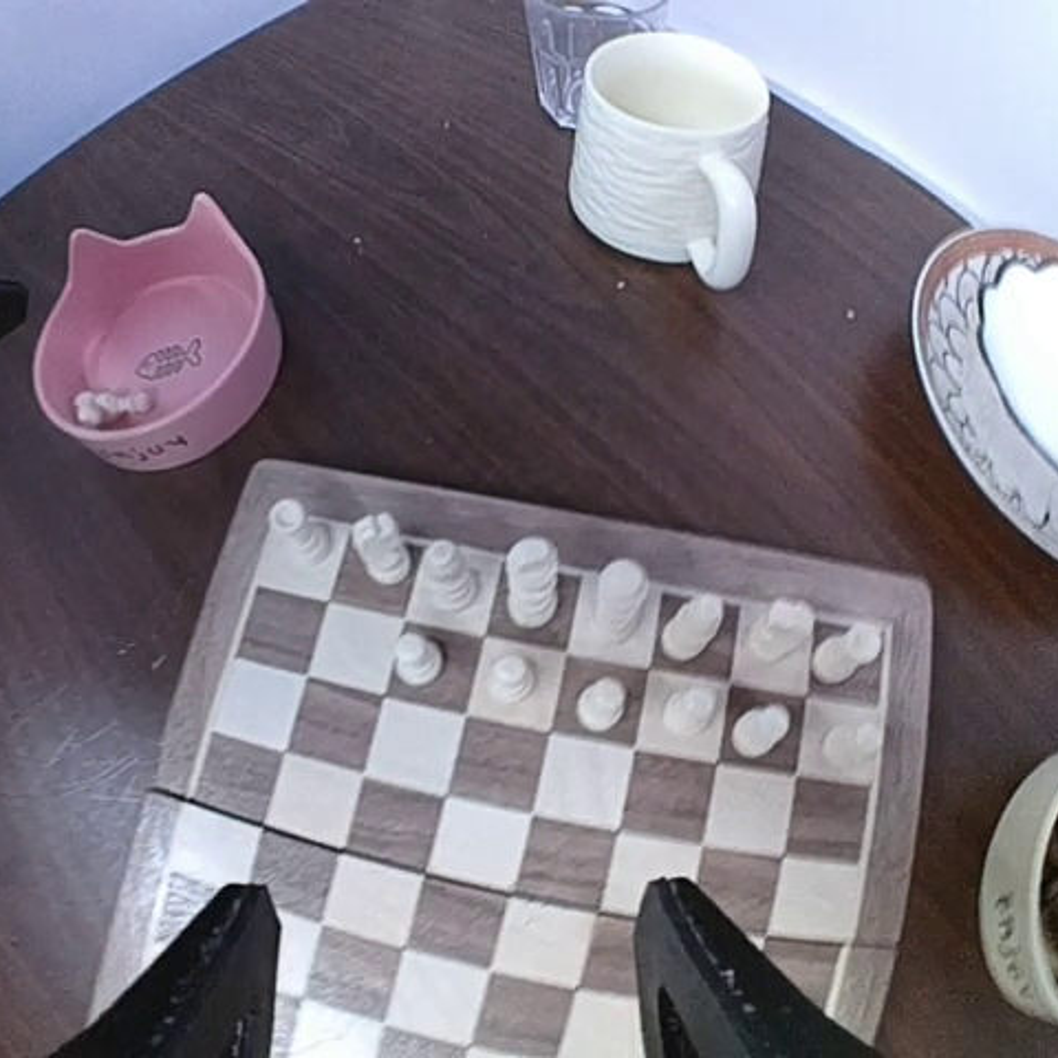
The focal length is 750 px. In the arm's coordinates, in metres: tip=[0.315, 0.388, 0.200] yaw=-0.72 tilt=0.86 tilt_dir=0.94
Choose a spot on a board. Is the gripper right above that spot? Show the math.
Board: pixel (437, 805)
Where the gripper would land: (506, 880)
Error right in the image ≈ -0.024 m
Error up in the image ≈ 0.027 m
Image right, in the arm's axes = (cos(yaw), sin(yaw)) = (cos(-0.72), sin(-0.72)) = (0.752, -0.659)
Image up, in the arm's axes = (-sin(yaw), cos(yaw)) = (0.659, 0.752)
Move = error right × image right + error up × image up = -0.024 × (0.752, -0.659) + 0.027 × (0.659, 0.752) = (0.000, 0.036) m
New position = tip + move = (0.315, 0.388) + (0.000, 0.036) = (0.315, 0.424) m
Distance to move = √(0.000² + 0.036²) = 0.036 m
Lined up (within 0.02 m)? 0.036 ≥ 0.02, so no
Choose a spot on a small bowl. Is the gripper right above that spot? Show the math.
Small bowl: pixel (1010, 898)
Where the gripper would land: (506, 880)
Error right in the image ≈ 0.197 m
Error up in the image ≈ -0.035 m
Image right, in the arm's axes = (cos(yaw), sin(yaw)) = (cos(-0.72), sin(-0.72)) = (0.752, -0.659)
Image up, in the arm's axes = (-sin(yaw), cos(yaw)) = (0.659, 0.752)
Move = error right × image right + error up × image up = 0.197 × (0.752, -0.659) + (-0.035) × (0.659, 0.752) = (0.125, -0.156) m
New position = tip + move = (0.315, 0.388) + (0.125, -0.156) = (0.440, 0.232) m
Distance to move = √(0.125² + (-0.156)²) = 0.200 m
Lined up (within 0.02 m)? 0.200 ≥ 0.02, so no
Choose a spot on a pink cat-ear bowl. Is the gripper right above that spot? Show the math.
Pink cat-ear bowl: pixel (162, 320)
Where the gripper would land: (506, 880)
Error right in the image ≈ -0.172 m
Error up in the image ≈ 0.268 m
Image right, in the arm's axes = (cos(yaw), sin(yaw)) = (cos(-0.72), sin(-0.72)) = (0.752, -0.659)
Image up, in the arm's axes = (-sin(yaw), cos(yaw)) = (0.659, 0.752)
Move = error right × image right + error up × image up = -0.172 × (0.752, -0.659) + 0.268 × (0.659, 0.752) = (0.047, 0.315) m
New position = tip + move = (0.315, 0.388) + (0.047, 0.315) = (0.362, 0.703) m
Distance to move = √(0.047² + 0.315²) = 0.318 m
Lined up (within 0.02 m)? 0.318 ≥ 0.02, so no
